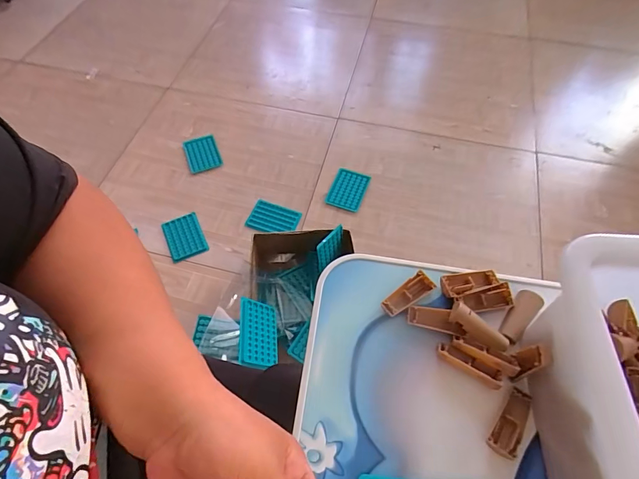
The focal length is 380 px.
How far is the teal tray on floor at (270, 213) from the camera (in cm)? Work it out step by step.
Opposite edges: (250, 212), (297, 227)
Actual size ~ 13.1 cm
Size in the image = sqrt((297 - 250)**2 + (227 - 212)**2) = 49 px
Distance from the camera = focal length * actual size / size in the image = 380 * 13.1 / 49 = 101.6 cm
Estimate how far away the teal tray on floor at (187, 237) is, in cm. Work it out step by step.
Opposite edges: (177, 217), (191, 257)
Actual size ~ 10.7 cm
Size in the image = sqrt((191 - 177)**2 + (257 - 217)**2) = 42 px
Distance from the camera = focal length * actual size / size in the image = 380 * 10.7 / 42 = 96.8 cm
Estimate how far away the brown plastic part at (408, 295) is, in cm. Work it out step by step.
Opposite edges: (385, 312), (429, 277)
Actual size ~ 4.9 cm
Size in the image = sqrt((429 - 385)**2 + (312 - 277)**2) = 56 px
Distance from the camera = focal length * actual size / size in the image = 380 * 4.9 / 56 = 33.3 cm
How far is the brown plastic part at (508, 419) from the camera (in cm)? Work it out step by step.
Opposite edges: (528, 395), (498, 454)
Actual size ~ 5.0 cm
Size in the image = sqrt((528 - 498)**2 + (454 - 395)**2) = 66 px
Distance from the camera = focal length * actual size / size in the image = 380 * 5.0 / 66 = 28.8 cm
